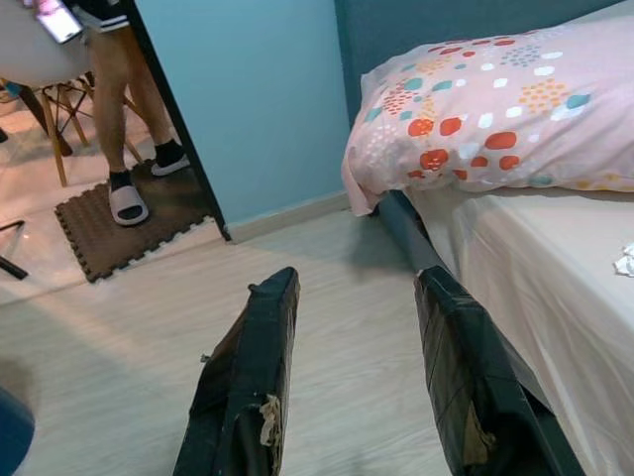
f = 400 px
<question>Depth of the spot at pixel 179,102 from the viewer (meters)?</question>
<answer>0.980</answer>
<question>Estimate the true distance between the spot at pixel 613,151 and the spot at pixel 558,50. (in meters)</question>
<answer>0.174</answer>
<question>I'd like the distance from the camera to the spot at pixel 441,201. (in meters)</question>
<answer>0.715</answer>
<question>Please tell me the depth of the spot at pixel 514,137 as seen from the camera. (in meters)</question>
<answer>0.529</answer>
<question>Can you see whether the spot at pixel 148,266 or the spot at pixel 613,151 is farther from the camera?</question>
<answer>spot at pixel 148,266</answer>
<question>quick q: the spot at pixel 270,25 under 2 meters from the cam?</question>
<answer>Yes</answer>
